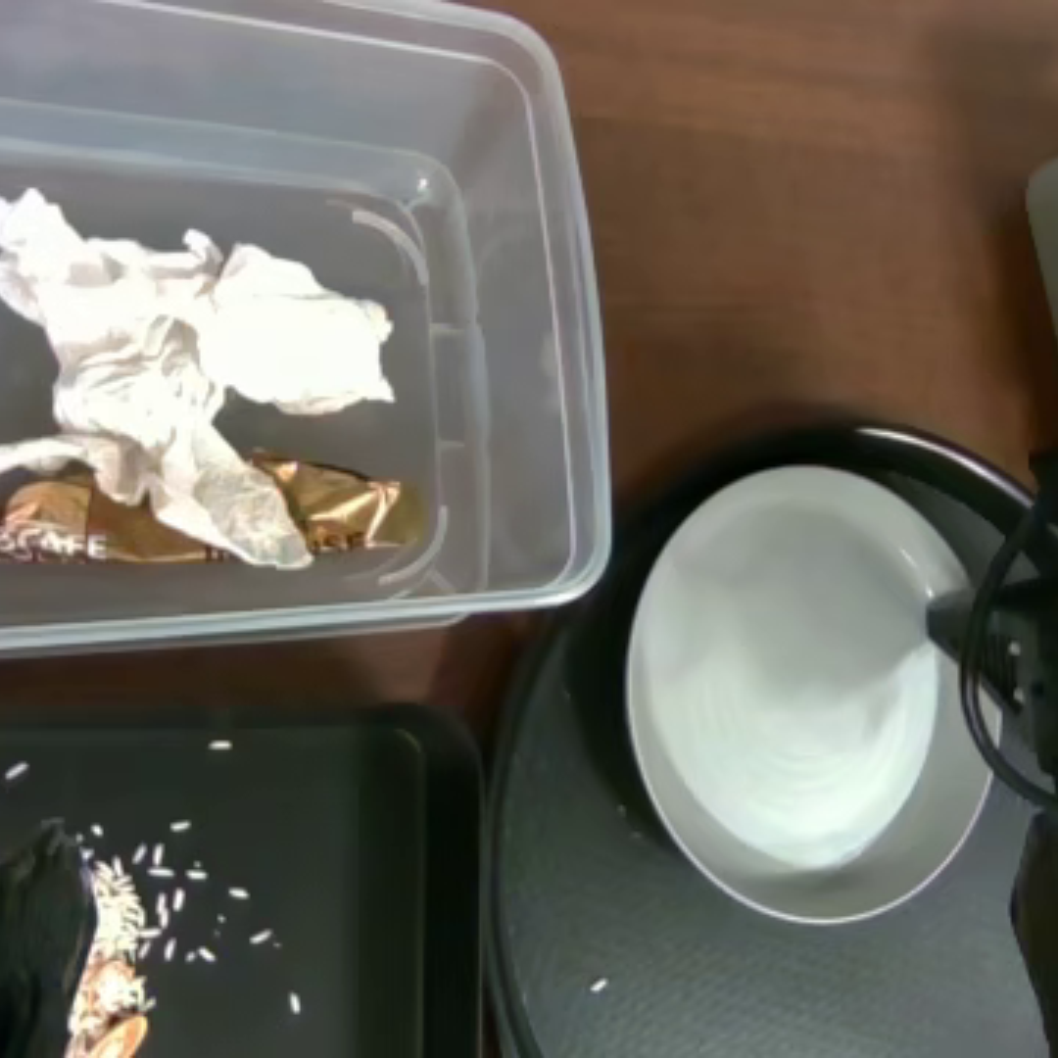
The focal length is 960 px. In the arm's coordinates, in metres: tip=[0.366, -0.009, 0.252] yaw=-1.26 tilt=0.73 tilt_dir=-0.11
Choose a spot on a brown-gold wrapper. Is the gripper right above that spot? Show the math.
Brown-gold wrapper: pixel (310, 512)
Where the gripper would land: (300, 763)
Gap right in the image: about -0.004 m
Gap up in the image: about 0.084 m
Image right, in the arm's axes = (cos(yaw), sin(yaw)) = (cos(-1.26), sin(-1.26)) = (0.306, -0.952)
Image up, in the arm's axes = (-sin(yaw), cos(yaw)) = (0.952, 0.306)
Move = gap right * image right + gap up * image up = -0.004 * (0.306, -0.952) + 0.084 * (0.952, 0.306) = (0.079, 0.030) m
Target = tip + move = (0.366, -0.009) + (0.079, 0.030) = (0.445, 0.021) m
Distance to move = sqrt(0.079^2 + 0.030^2) = 0.085 m
Lined up (within 0.02 m)? 0.085 >= 0.02, so no
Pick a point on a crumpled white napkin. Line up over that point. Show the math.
Crumpled white napkin: pixel (180, 365)
Where the gripper would land: (300, 763)
Gap right in the image: about -0.049 m
Gap up in the image: about 0.128 m
Image right, in the arm's axes = (cos(yaw), sin(yaw)) = (cos(-1.26), sin(-1.26)) = (0.306, -0.952)
Image up, in the arm's axes = (-sin(yaw), cos(yaw)) = (0.952, 0.306)
Move = gap right * image right + gap up * image up = -0.049 * (0.306, -0.952) + 0.128 * (0.952, 0.306) = (0.107, 0.086) m
Target = tip + move = (0.366, -0.009) + (0.107, 0.086) = (0.473, 0.077) m
Distance to move = sqrt(0.107^2 + 0.086^2) = 0.137 m
Already lined up (within 0.02 m)? 0.137 >= 0.02, so no
